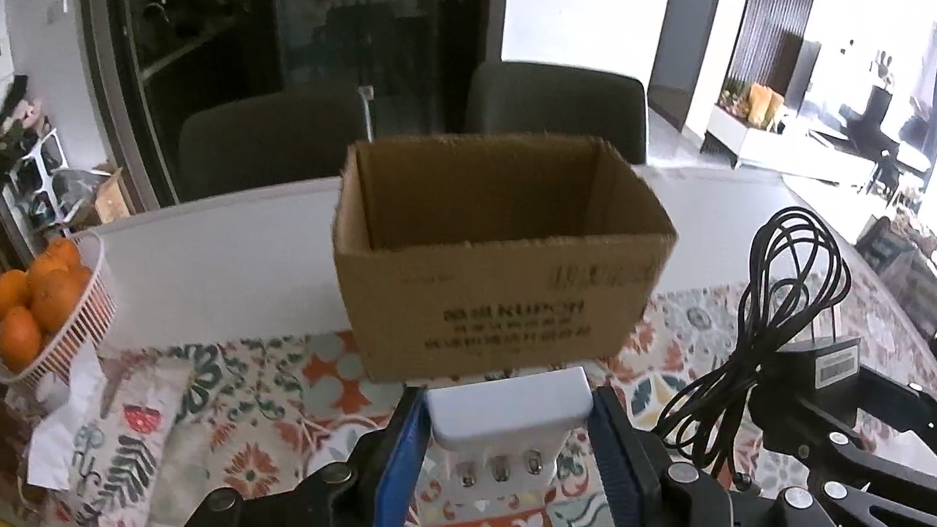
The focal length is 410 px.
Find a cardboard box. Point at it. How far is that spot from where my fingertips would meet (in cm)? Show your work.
Where the fingertips would meet: pixel (507, 401), depth ≈ 13.1 cm
Cardboard box: pixel (481, 253), depth ≈ 24.3 cm
Ahead = object depth - fingertip depth = 24.3 - 13.1 = 11.2 cm
Right of the fingertips ≈ -1.6 cm
Down from the fingertips ≈ -6.0 cm
Total distance = √(ahead² + right² + down²) = √(11.2² + (-1.6)² + (-6.0)²) = 12.8 cm
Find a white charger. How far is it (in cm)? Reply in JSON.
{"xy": [499, 434], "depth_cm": 11.2}
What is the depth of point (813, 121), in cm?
242.4
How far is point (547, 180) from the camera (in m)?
0.38
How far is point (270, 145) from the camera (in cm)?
54.1
